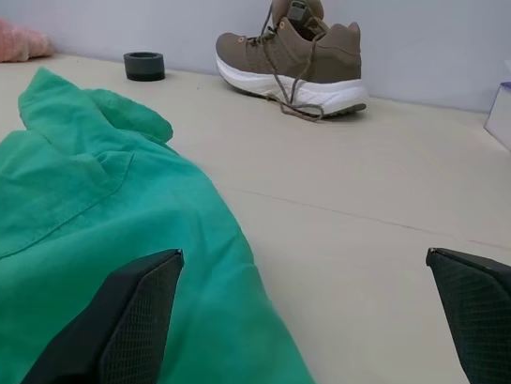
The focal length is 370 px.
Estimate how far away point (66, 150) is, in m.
0.214
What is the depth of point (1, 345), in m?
0.130
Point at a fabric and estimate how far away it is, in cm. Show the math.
Location: (2, 42)
Endpoints: (12, 24), (12, 61)
Size in the image = 61 − 24 = 37 px
Real size ≈ 6.2 cm
Distance from the camera = focal length × real size ÷ size in the image = 370 × 6.2 ÷ 37 = 62.0 cm
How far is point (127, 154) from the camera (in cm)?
21.9
